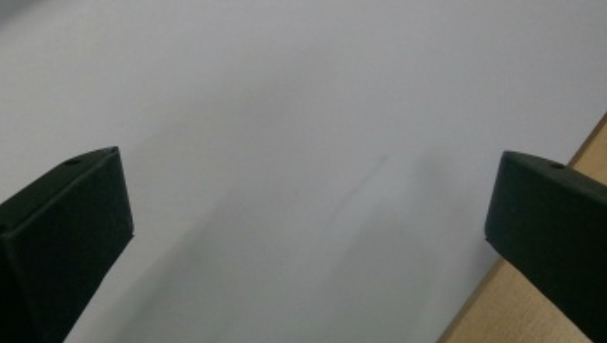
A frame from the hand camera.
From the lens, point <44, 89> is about 14.6 centimeters away.
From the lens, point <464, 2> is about 16.5 centimeters away.
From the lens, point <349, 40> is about 15.6 centimeters away.
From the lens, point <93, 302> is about 11.2 centimeters away.
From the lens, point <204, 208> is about 12.5 centimeters away.
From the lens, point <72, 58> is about 15.3 centimeters away.
